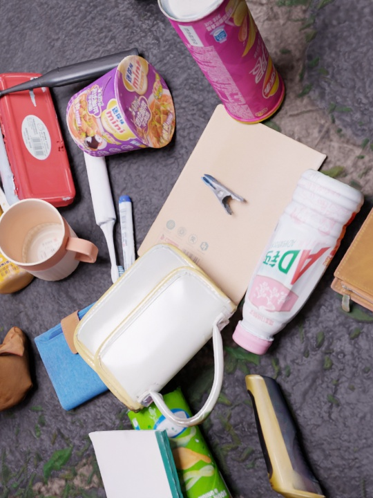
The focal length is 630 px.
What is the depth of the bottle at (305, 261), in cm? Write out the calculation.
Edges: (336, 179), (249, 352)
Actual size: about 20.2 cm
Size in the image = sqrt((336 - 249)^2 + (352 - 179)^2) = 194 px
Distance from the camera = focal length * actual size / size in the image = 630 * 20.2 / 194 = 65.6 cm
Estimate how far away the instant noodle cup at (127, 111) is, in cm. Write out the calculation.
Edges: (66, 110), (175, 110)
Actual size: about 13.3 cm
Size in the image = 175 - 66 = 109 px
Distance from the camera = focal length * actual size / size in the image = 630 * 13.3 / 109 = 76.9 cm
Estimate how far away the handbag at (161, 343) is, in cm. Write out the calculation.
Edges: (98, 299), (212, 409)
Actual size: about 17.1 cm
Size in the image = sqrt((212 - 98)^2 + (409 - 299)^2) = 158 px
Distance from the camera = focal length * actual size / size in the image = 630 * 17.1 / 158 = 68.2 cm
